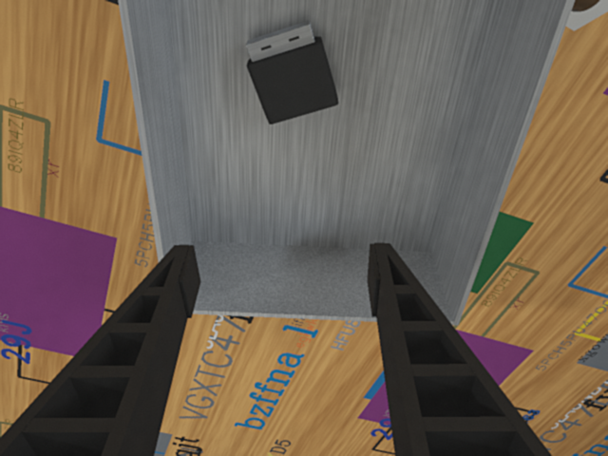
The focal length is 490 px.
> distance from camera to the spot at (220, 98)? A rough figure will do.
The depth is 0.26 meters.
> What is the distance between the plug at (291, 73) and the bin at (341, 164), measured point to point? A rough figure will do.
About 0.07 meters, straight-line.
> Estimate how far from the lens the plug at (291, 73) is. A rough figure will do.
0.24 meters from the camera.
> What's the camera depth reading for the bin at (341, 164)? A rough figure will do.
Its depth is about 0.29 meters.
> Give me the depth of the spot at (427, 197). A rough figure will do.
0.30 meters.
